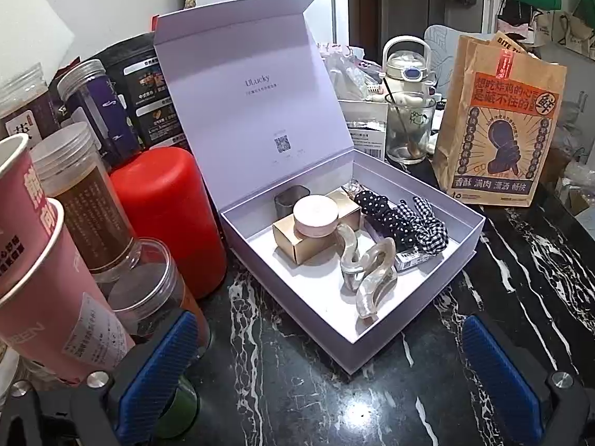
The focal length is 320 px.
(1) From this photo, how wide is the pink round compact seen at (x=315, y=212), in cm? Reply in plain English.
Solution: The real-world width of the pink round compact seen at (x=315, y=212) is close to 4.8 centimeters.
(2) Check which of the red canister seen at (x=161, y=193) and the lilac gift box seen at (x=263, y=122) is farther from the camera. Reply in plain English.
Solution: Comparing how far the red canister seen at (x=161, y=193) and the lilac gift box seen at (x=263, y=122) are from the camera, the farther is the lilac gift box.
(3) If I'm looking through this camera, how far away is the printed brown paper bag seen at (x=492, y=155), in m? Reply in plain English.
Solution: In this image, the depth of the printed brown paper bag seen at (x=492, y=155) is roughly 0.393 meters.
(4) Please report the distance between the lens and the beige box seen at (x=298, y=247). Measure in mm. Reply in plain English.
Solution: The beige box seen at (x=298, y=247) appears at a camera distance of 349 millimeters.
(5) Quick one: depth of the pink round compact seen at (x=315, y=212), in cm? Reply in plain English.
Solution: The pink round compact seen at (x=315, y=212) is at a depth of 34.8 centimeters.
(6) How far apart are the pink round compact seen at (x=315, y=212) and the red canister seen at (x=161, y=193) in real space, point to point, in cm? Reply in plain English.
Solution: Going straight from the pink round compact seen at (x=315, y=212) to the red canister seen at (x=161, y=193) covers 16.4 centimeters.
